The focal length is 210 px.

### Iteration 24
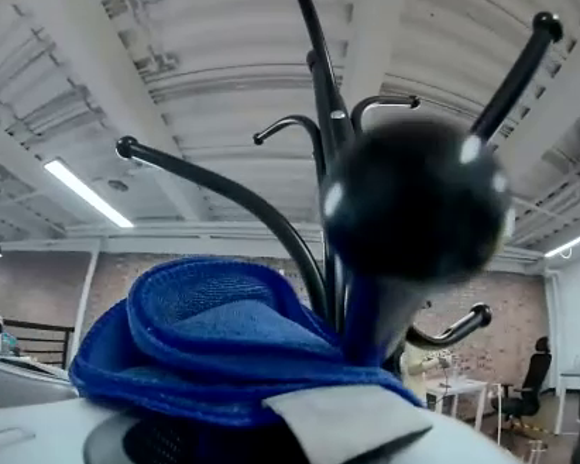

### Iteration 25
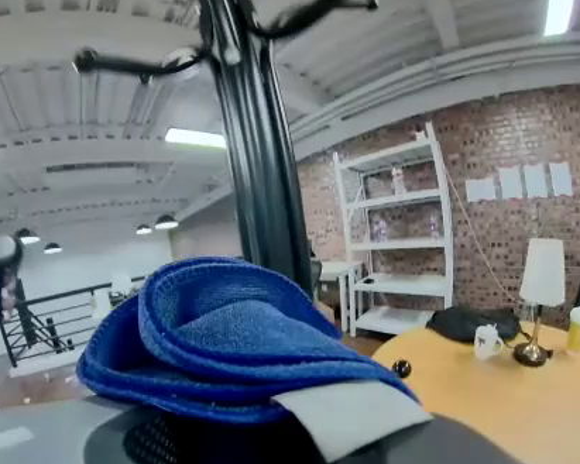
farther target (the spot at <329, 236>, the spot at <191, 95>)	The spot at <329, 236>.
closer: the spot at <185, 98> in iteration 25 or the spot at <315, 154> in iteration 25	The spot at <185, 98> in iteration 25.
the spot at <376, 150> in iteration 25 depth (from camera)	2.5m.
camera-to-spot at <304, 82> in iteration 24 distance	1.4m.
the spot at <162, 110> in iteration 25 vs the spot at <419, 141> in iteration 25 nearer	The spot at <419, 141> in iteration 25.
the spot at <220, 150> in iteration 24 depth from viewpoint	1.9m.
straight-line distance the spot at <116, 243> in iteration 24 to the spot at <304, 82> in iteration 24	3.4m.
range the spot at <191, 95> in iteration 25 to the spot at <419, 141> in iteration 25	2.3m.
